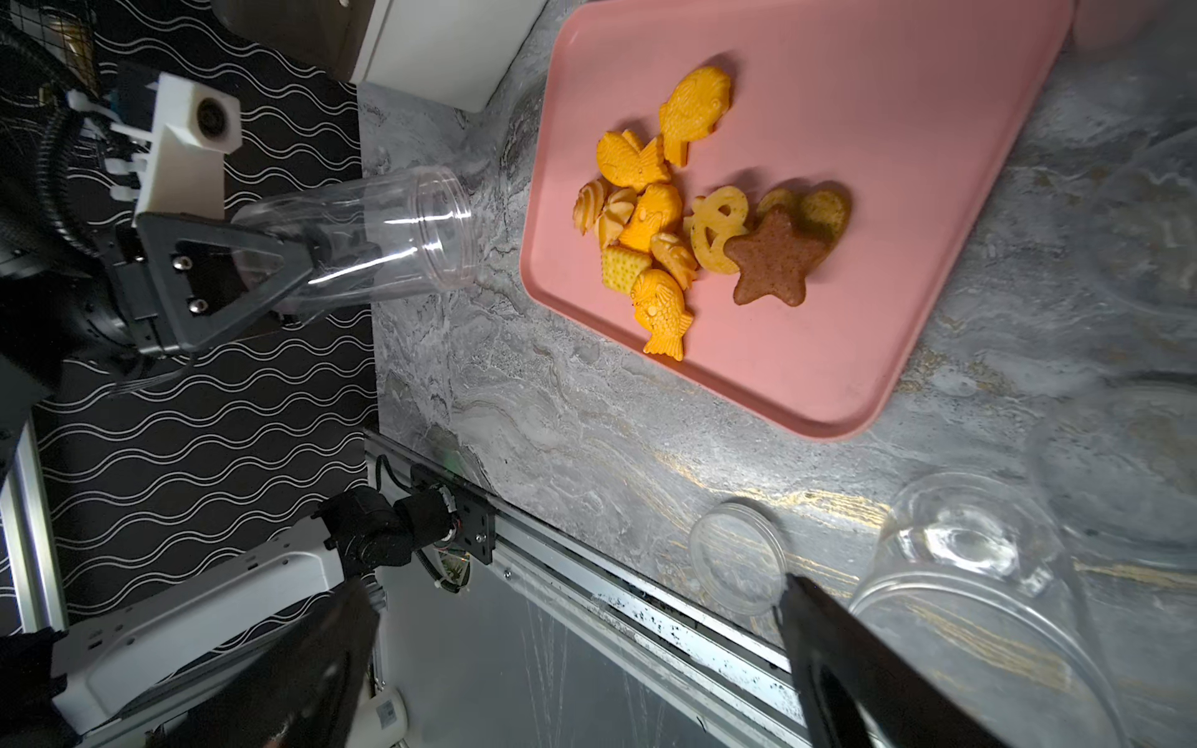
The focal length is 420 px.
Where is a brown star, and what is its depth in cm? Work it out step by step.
Position in the image: (775, 255)
Endpoints: (735, 237), (805, 291)
Apparent size = sqrt((805 - 735)**2 + (291 - 237)**2) = 88 px
True size ~ 4.6 cm
Depth = focal length * true size / apparent size = 420 * 4.6 / 88 = 22.0 cm
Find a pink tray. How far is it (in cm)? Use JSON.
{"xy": [883, 95], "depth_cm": 21.1}
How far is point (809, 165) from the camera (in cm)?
23.7
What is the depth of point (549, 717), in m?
0.46
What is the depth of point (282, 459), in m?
0.68
